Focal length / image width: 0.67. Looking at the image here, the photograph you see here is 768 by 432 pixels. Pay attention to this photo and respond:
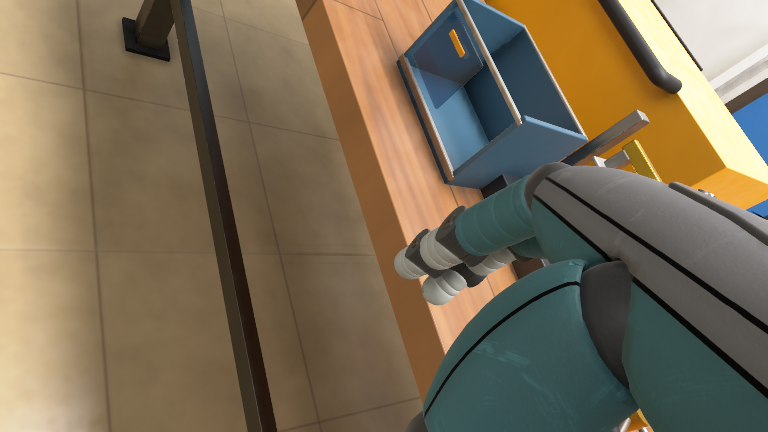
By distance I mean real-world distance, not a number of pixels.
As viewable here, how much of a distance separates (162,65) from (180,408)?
0.963 metres

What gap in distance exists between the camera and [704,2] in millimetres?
2823

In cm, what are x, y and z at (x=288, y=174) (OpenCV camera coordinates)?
(-29.2, -12.7, 160.1)

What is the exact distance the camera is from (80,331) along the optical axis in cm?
102.8

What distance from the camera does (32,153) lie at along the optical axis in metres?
1.146

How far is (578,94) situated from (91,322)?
1032mm

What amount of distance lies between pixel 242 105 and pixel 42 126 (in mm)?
570

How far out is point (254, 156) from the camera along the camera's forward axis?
1551 millimetres

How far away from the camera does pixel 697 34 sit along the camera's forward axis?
283.9cm

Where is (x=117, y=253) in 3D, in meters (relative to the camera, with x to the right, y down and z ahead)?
(-0.587, 0.083, 1.151)

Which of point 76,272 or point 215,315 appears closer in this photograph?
point 76,272

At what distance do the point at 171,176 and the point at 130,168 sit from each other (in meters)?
0.098

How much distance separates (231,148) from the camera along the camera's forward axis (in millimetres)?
1511

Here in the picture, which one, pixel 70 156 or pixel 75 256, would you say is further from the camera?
pixel 70 156

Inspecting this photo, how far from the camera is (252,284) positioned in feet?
4.345

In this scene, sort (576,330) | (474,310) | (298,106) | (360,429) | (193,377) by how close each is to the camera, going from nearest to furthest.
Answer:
(576,330) → (474,310) → (193,377) → (360,429) → (298,106)

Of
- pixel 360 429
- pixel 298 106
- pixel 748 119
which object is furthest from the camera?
pixel 748 119

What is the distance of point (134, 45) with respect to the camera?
1460mm

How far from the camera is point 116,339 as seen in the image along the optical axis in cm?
106.1

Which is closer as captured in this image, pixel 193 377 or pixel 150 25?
pixel 193 377

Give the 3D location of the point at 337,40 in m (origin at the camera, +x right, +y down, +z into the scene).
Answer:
(-0.058, -0.219, 0.653)

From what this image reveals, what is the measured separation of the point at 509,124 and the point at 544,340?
0.690 m

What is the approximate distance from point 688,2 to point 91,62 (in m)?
2.980
